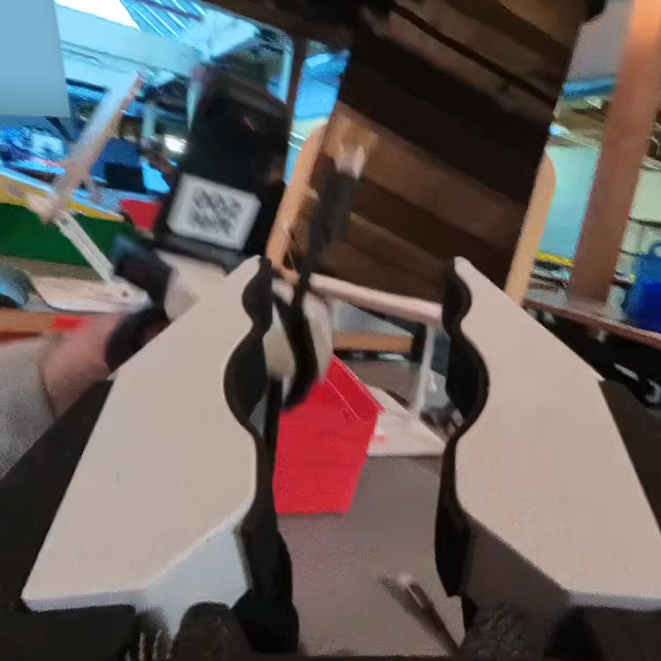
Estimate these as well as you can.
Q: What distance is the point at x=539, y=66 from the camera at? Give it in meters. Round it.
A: 0.66 m
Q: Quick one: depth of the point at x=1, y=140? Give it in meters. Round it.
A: 3.85 m
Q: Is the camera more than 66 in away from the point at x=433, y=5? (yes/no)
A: No
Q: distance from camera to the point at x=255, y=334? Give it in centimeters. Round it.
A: 11 cm
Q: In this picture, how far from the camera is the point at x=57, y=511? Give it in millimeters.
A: 75 mm
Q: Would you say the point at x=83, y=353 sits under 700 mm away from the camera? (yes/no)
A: Yes
